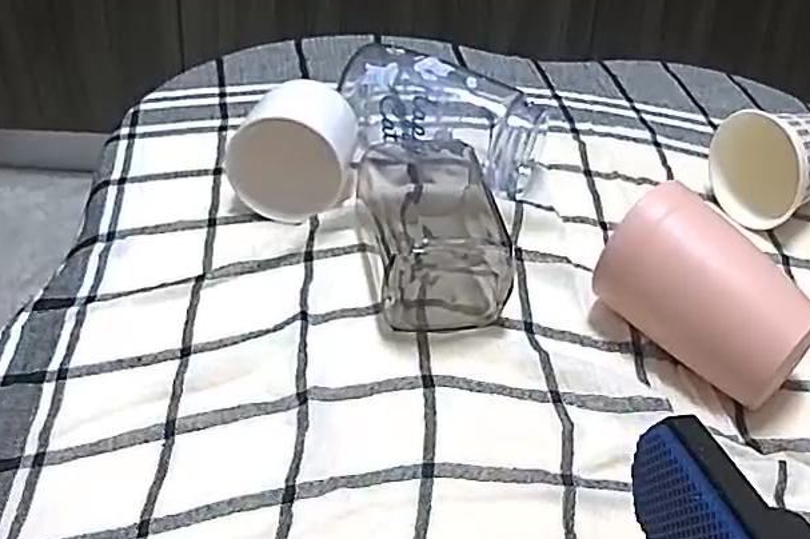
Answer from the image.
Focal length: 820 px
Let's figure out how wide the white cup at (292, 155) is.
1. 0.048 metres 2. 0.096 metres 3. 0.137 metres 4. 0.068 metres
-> 4
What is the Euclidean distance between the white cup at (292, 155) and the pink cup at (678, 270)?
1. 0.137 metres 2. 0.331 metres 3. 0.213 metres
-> 3
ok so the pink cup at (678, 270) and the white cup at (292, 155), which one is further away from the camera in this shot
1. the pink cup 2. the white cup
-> 2
